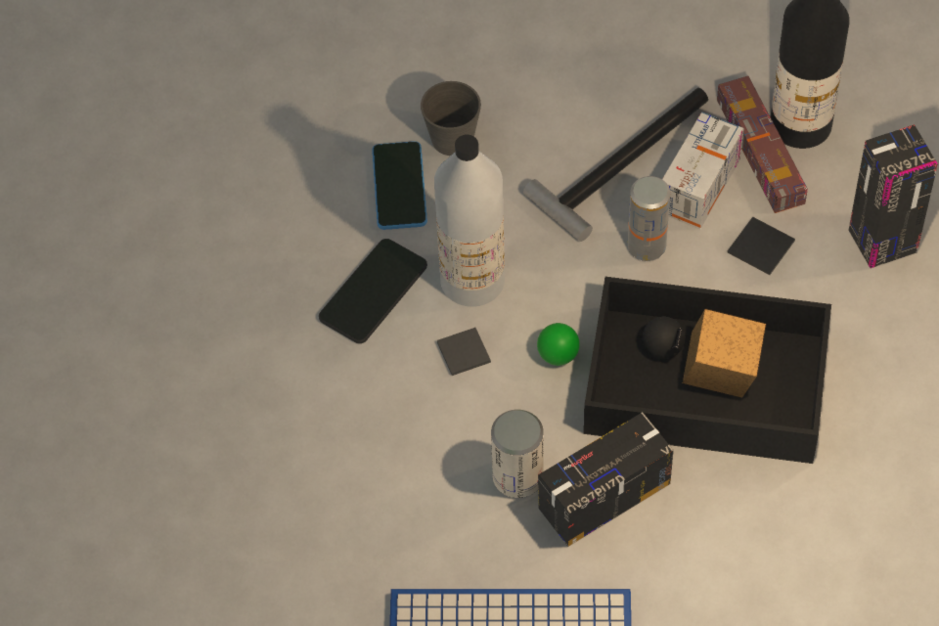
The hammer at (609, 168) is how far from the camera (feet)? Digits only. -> 11.1
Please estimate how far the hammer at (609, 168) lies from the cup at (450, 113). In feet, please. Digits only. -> 0.8
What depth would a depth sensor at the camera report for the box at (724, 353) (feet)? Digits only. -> 10.2
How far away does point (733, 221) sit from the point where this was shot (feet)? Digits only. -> 11.0
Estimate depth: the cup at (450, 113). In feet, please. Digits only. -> 11.3
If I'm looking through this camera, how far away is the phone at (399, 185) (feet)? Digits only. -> 11.1
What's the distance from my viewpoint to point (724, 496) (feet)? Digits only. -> 10.3
